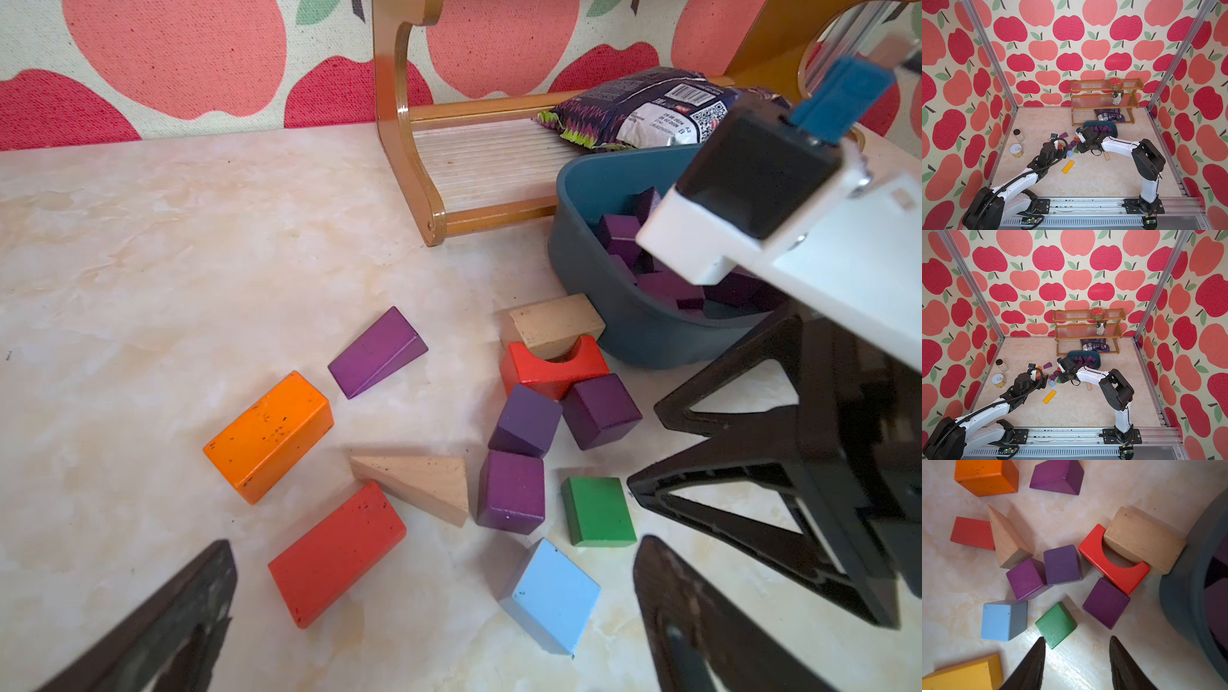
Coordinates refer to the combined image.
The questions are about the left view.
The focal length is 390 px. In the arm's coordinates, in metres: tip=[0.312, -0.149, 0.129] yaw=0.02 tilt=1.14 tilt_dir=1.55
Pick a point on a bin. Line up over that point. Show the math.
Bin: at (635, 336)
Spot straight below the gripper: (413, 608)
Offset right in the picture: about 0.137 m
Offset up in the picture: about 0.131 m
Picture right, in the arm's axes = (cos(yaw), sin(yaw)) = (cos(0.02), sin(0.02)) = (1.000, 0.020)
Picture up, in the arm's axes = (-sin(yaw), cos(yaw)) = (-0.020, 1.000)
Move = offset right * picture right + offset up * picture up = 0.137 * (1.000, 0.020) + 0.131 * (-0.020, 1.000) = (0.134, 0.134) m
Target = tip + move = (0.312, -0.149) + (0.134, 0.134) = (0.446, -0.015) m
Distance to move = sqrt(0.134^2 + 0.134^2) = 0.190 m
Lined up to begin with (within 0.02 m)? 0.190 >= 0.02, so no
